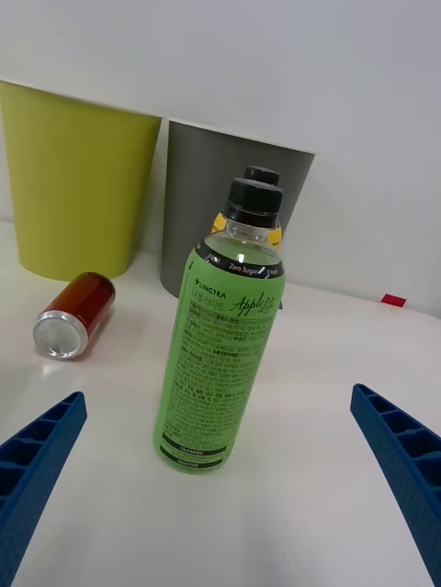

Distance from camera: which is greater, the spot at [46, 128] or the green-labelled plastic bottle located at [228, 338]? the spot at [46, 128]
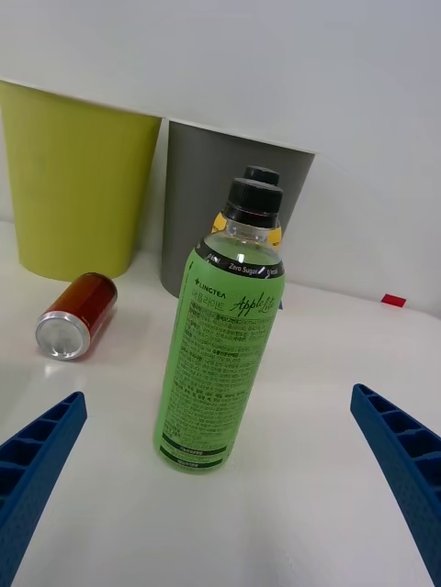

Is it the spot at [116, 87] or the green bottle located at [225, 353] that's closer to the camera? the green bottle located at [225, 353]
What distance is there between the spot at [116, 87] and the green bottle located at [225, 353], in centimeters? around 49.2 centimetres
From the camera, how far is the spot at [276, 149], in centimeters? around 40.0 centimetres
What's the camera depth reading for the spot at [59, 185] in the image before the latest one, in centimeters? around 42.1 centimetres
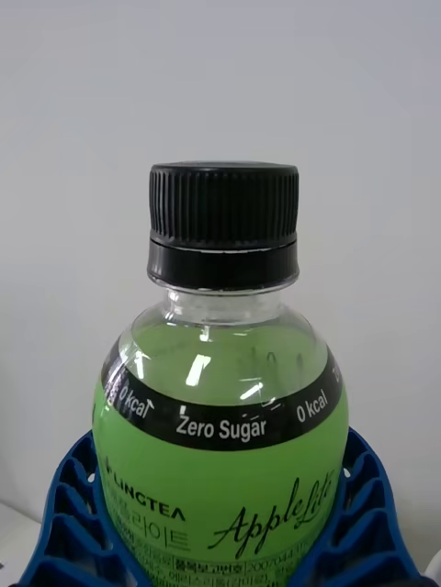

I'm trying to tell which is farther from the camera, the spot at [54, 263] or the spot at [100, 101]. the spot at [54, 263]
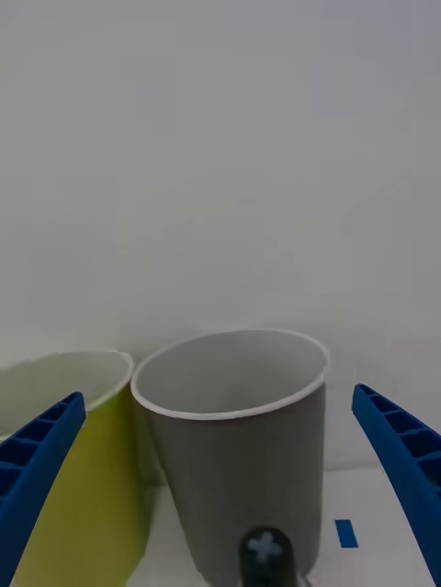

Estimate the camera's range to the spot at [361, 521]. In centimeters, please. around 43.3 centimetres
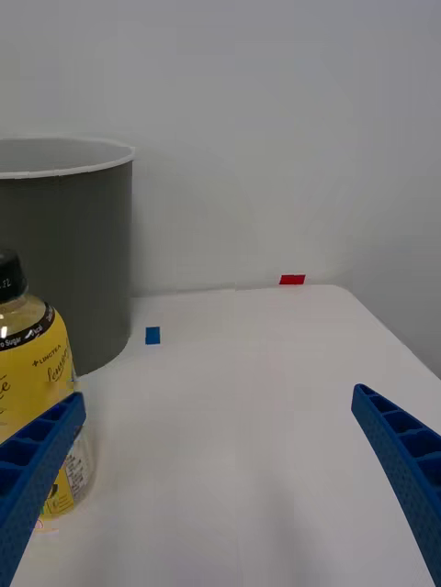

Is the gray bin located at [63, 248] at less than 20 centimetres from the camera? no
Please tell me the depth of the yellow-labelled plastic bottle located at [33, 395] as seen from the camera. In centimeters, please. around 21.2 centimetres
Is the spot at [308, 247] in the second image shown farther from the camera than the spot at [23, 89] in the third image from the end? yes
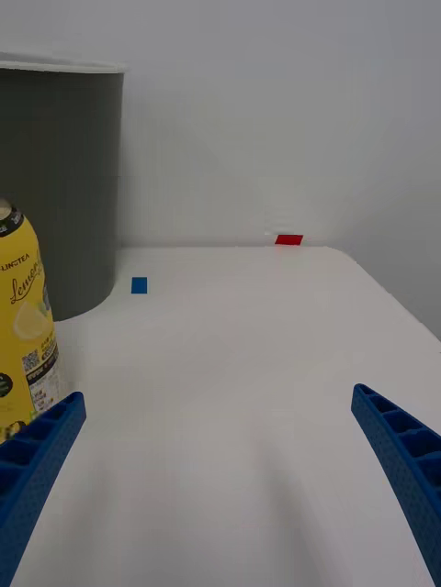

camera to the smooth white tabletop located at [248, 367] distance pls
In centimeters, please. around 34.9 centimetres
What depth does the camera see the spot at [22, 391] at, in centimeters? around 21.3 centimetres
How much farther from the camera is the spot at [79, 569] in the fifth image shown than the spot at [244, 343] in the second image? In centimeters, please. 3.5 centimetres
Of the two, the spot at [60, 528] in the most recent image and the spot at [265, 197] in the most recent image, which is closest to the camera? the spot at [60, 528] in the most recent image
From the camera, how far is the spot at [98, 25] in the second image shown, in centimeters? around 49.4 centimetres
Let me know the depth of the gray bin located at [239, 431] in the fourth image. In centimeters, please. around 28.9 centimetres
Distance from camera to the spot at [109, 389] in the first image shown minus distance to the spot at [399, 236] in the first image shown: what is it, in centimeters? around -29.6 centimetres
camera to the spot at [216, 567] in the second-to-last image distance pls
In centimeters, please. around 25.3 centimetres
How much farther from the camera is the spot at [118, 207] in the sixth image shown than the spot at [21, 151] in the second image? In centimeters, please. 8.6 centimetres
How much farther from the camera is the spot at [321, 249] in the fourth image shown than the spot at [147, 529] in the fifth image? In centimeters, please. 16.0 centimetres
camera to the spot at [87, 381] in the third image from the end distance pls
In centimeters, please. around 46.0 centimetres
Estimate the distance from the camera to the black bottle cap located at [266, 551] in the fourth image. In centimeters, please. around 19.1 centimetres
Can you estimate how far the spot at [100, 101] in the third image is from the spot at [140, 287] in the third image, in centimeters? around 19.5 centimetres
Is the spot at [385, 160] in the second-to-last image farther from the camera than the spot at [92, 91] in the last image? yes
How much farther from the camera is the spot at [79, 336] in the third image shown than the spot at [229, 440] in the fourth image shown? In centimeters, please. 15.7 centimetres
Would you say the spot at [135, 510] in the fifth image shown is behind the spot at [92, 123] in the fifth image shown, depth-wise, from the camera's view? no
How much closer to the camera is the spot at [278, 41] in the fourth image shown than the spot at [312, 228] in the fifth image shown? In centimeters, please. 18.2 centimetres
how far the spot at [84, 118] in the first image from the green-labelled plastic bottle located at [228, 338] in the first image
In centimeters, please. around 31.4 centimetres
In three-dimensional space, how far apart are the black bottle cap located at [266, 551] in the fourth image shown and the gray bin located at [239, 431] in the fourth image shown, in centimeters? around 10.3 centimetres
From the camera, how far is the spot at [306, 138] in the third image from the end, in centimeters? around 40.3 centimetres
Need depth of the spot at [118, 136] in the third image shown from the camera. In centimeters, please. around 36.4 centimetres
